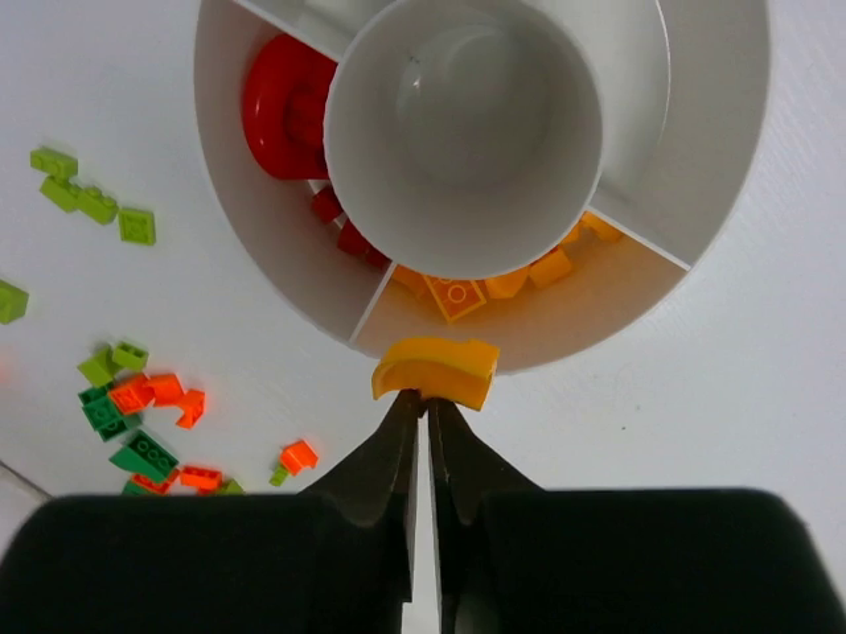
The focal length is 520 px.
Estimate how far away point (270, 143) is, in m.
0.17
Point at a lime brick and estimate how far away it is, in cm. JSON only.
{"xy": [45, 159], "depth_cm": 23.9}
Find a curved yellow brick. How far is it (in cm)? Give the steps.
Location: (444, 369)
Endpoints: (380, 364), (492, 377)
Span in the image = sqrt((492 - 380)^2 + (377 - 364)^2) = 113 px
Actual span: about 2.9 cm
Distance = focal length * actual span / span in the image = 520 * 2.9 / 113 = 13.3 cm
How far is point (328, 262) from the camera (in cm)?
19.0
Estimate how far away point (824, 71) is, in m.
0.20
